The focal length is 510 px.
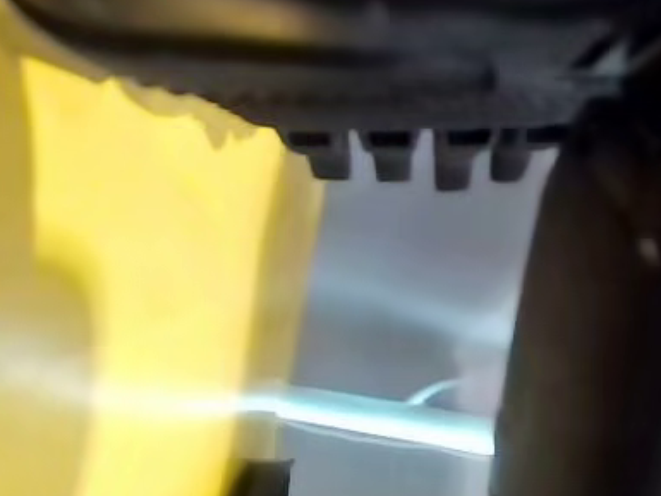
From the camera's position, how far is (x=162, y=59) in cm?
5.9

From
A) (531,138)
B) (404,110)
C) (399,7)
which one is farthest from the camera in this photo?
(531,138)

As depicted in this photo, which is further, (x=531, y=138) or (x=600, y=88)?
(x=531, y=138)

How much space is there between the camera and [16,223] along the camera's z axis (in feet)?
0.31

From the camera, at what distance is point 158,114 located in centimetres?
13.3

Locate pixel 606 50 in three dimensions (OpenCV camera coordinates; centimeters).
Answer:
(2.8, -2.0, 4.9)

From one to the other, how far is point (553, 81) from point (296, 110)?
3.6cm

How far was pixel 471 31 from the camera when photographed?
0.162 ft

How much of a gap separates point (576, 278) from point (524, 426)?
2.5 centimetres

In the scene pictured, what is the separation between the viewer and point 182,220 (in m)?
0.16

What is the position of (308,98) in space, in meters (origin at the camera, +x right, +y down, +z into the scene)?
(-0.003, -0.019, 0.068)

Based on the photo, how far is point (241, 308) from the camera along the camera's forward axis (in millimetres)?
239

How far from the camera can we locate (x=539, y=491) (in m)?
0.07

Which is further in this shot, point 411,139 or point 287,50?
point 411,139

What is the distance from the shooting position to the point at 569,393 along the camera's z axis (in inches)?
2.28

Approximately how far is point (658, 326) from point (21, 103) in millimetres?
96

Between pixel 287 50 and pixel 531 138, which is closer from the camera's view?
pixel 287 50

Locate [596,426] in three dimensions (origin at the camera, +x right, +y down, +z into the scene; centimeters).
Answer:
(3.0, 2.0, 5.4)

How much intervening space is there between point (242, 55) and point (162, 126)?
0.09 metres

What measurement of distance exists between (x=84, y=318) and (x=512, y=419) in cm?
9.2

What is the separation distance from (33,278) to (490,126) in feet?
0.27

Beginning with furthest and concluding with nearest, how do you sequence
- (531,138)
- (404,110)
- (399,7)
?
(531,138)
(404,110)
(399,7)

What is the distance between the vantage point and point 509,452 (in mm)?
72
